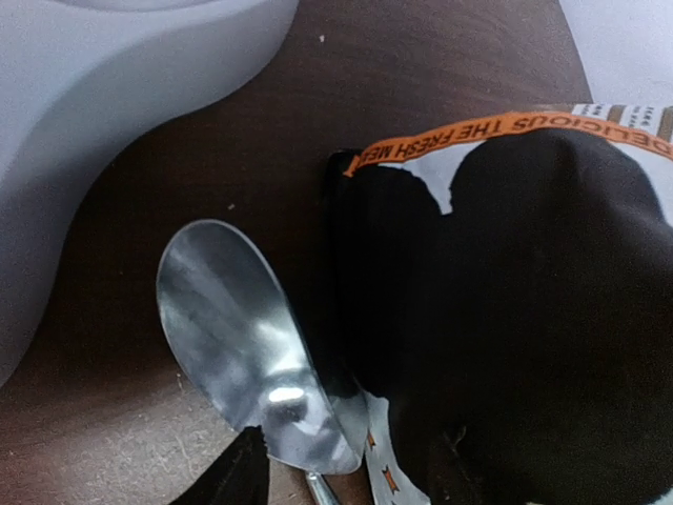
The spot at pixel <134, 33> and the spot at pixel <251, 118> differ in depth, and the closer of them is the spot at pixel <134, 33>.
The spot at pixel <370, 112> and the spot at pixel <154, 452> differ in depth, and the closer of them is the spot at pixel <154, 452>.
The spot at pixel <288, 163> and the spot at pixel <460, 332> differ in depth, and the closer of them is the spot at pixel <460, 332>.
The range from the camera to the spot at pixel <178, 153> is 0.14m.
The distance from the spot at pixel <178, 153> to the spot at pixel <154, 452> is 0.13m.
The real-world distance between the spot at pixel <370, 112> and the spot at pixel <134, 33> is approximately 0.14m.
